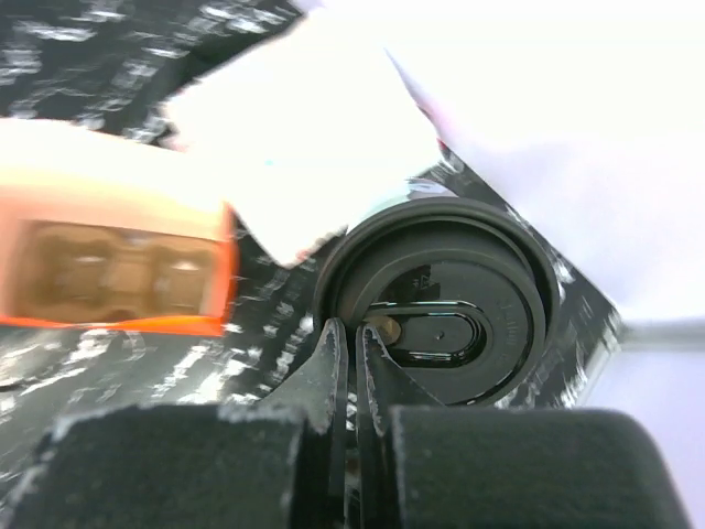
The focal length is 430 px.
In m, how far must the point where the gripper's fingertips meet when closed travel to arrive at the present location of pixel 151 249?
0.415

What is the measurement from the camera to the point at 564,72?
45.8 centimetres

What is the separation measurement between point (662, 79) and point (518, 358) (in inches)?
15.92

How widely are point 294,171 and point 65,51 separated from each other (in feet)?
1.062

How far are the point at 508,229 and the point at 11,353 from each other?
0.552m

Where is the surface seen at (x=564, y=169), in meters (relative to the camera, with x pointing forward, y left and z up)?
(0.559, -0.271, 0.130)

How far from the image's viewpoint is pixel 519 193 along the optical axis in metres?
0.652

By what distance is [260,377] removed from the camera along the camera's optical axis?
0.537m

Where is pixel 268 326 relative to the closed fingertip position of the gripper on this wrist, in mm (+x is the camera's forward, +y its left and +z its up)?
(401, 111, -54)

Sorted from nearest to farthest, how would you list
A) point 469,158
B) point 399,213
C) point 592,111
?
point 399,213 → point 592,111 → point 469,158

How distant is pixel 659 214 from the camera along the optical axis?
1.702ft

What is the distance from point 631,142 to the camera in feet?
1.544

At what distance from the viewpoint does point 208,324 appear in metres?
0.506

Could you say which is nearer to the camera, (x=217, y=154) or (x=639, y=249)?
(x=217, y=154)

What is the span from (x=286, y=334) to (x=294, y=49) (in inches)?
14.78

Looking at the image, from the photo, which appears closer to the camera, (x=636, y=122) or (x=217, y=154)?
(x=636, y=122)

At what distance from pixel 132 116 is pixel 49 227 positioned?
177 mm

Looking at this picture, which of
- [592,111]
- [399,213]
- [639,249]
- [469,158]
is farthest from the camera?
[469,158]

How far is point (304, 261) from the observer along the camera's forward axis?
1.892 feet

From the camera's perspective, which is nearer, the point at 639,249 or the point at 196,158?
the point at 196,158

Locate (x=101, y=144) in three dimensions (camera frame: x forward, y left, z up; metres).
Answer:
(0.298, 0.178, 0.087)

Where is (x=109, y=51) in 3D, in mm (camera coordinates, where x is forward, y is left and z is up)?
(553, 320, 282)

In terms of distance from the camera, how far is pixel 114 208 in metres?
0.425

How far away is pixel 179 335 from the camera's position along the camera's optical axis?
0.519 meters

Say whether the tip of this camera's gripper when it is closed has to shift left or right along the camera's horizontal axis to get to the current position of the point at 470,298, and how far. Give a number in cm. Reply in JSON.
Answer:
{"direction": "right", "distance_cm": 3.8}

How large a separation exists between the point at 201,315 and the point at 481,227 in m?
0.445

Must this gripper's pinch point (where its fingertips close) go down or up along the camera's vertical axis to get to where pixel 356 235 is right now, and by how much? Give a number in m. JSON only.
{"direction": "up", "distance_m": 0.030}
